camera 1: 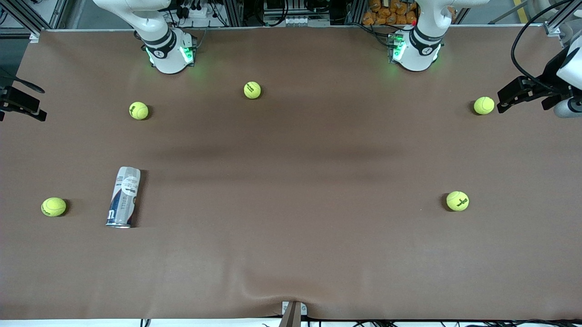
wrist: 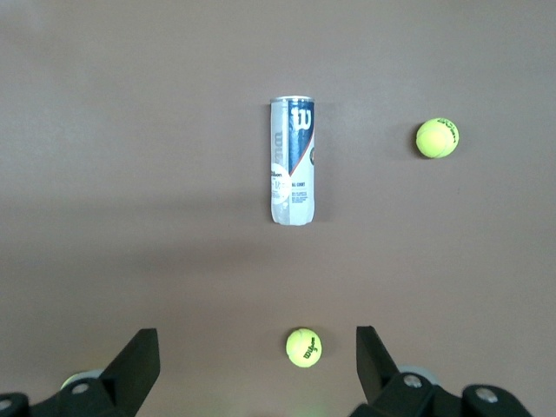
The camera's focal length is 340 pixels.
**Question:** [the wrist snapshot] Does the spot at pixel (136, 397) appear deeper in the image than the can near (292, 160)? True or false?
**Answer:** false

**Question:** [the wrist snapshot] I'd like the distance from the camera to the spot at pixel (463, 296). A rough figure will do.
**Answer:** 66 centimetres

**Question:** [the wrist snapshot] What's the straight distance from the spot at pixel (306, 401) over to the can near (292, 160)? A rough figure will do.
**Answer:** 51 centimetres

